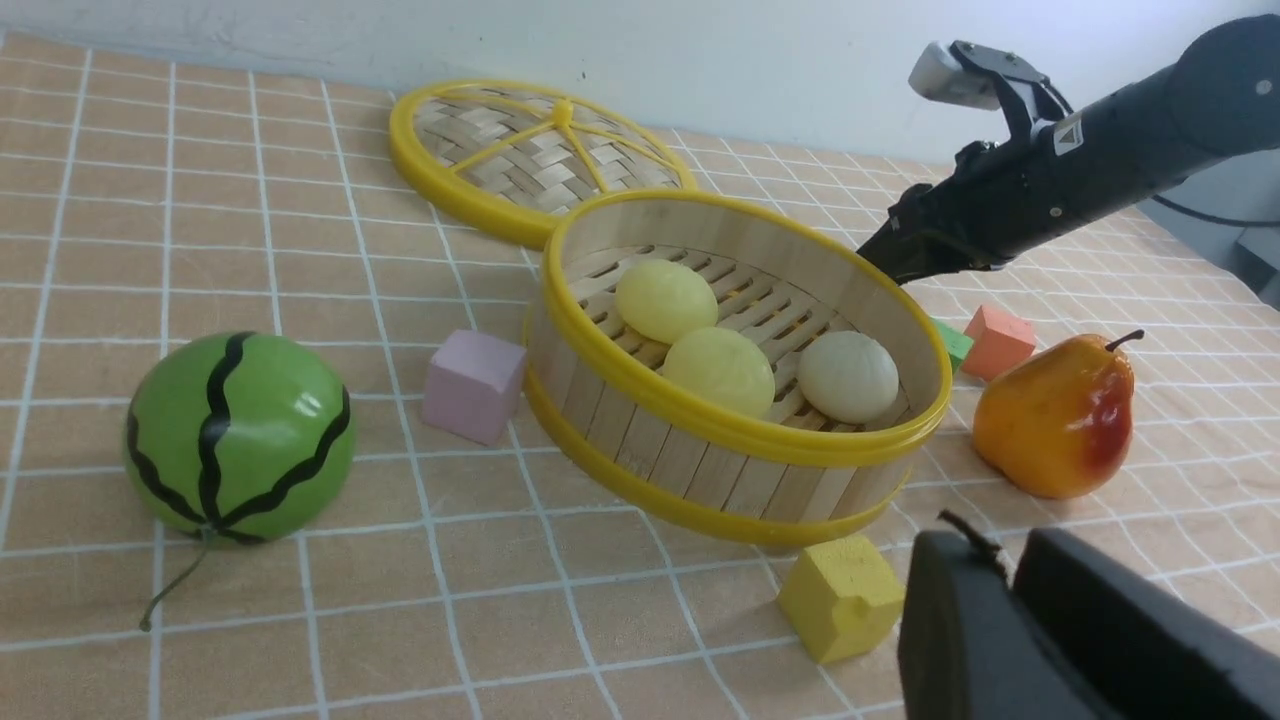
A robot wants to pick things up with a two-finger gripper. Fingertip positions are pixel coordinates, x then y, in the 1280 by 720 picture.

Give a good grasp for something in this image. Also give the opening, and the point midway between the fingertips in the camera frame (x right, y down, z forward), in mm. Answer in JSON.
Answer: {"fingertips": [[761, 616], [897, 596]], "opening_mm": 72, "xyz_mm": [79, 100, 384]}

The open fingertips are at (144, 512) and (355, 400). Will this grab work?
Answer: Yes

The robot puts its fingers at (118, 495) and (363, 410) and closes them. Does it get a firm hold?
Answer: Yes

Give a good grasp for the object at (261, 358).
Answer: [[95, 442], [379, 443]]

